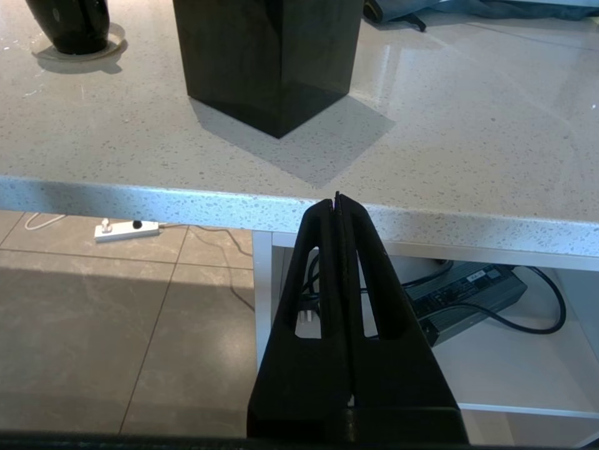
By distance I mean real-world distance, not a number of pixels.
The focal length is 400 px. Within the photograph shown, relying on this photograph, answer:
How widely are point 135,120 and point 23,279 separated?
3.592 feet

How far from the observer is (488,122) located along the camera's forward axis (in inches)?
17.63

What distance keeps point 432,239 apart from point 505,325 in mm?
457

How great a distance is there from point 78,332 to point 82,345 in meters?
0.042

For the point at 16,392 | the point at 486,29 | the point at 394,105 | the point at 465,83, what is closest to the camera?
the point at 394,105

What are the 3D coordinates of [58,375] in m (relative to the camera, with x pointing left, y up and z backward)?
(0.618, -0.385, -1.023)

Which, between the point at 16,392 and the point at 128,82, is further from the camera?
the point at 16,392

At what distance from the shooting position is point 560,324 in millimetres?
704

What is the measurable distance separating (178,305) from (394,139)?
94.1 centimetres

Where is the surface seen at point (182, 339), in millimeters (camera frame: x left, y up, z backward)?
(320, -314, -1099)

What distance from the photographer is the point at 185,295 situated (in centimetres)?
119.8

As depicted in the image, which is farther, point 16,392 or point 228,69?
point 16,392

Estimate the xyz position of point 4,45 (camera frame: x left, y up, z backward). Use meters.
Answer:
(0.371, 0.225, -0.505)

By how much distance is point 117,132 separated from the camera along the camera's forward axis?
0.385 metres

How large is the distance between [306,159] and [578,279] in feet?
2.119

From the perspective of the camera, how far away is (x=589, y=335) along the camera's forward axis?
69.2cm

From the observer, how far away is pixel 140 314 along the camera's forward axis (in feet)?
3.774

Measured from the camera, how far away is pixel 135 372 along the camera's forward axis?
3.394 ft

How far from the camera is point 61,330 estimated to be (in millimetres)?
1107

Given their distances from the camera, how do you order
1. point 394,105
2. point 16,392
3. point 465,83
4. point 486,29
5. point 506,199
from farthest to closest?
point 16,392
point 486,29
point 465,83
point 394,105
point 506,199

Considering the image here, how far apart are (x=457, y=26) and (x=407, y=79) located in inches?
9.48

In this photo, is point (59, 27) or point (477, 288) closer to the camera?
point (59, 27)

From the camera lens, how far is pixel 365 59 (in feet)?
1.774
